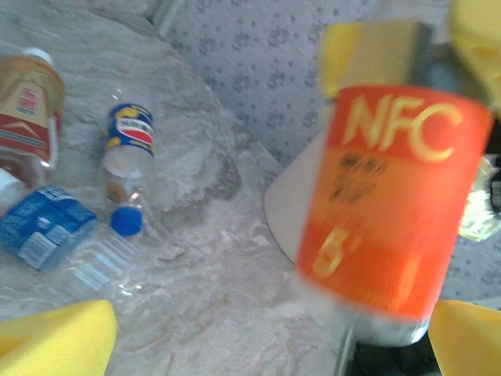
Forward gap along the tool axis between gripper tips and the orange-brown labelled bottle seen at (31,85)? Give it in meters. 0.262 m
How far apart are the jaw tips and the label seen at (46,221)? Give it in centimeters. 24.3 cm
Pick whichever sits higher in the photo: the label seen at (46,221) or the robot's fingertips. The label seen at (46,221)
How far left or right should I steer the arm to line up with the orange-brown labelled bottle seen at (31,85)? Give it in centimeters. Left: 23.8 cm
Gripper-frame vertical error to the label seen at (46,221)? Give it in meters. Down: 0.056 m
